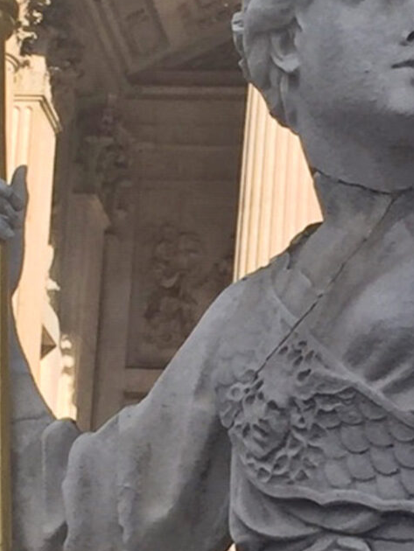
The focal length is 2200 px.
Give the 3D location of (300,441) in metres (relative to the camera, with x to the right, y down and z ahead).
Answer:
(0.14, 0.25, 3.32)

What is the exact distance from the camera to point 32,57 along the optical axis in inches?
1124

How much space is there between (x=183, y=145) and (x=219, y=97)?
94cm

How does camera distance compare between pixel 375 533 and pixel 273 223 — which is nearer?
pixel 375 533

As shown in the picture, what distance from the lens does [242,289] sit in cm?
373

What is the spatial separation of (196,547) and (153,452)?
0.17m

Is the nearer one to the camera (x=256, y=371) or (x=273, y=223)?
(x=256, y=371)

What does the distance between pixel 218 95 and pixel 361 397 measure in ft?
103

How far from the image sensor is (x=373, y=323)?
3316 mm

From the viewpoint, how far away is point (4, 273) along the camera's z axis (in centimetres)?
384

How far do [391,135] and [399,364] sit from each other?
1.30 feet

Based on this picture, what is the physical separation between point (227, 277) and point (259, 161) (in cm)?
699

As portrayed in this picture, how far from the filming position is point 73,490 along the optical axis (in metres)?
3.66

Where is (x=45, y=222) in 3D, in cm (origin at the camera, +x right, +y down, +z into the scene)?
(-206, -68, 2808)

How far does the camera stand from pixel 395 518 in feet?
10.4

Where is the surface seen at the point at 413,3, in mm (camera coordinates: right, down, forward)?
(327, -432, 3472)

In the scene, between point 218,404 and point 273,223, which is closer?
point 218,404

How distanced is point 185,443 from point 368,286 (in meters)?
0.43

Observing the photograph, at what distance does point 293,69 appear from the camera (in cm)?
359

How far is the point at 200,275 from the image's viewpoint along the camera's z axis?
33.1m

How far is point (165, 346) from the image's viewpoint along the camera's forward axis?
32.9 meters
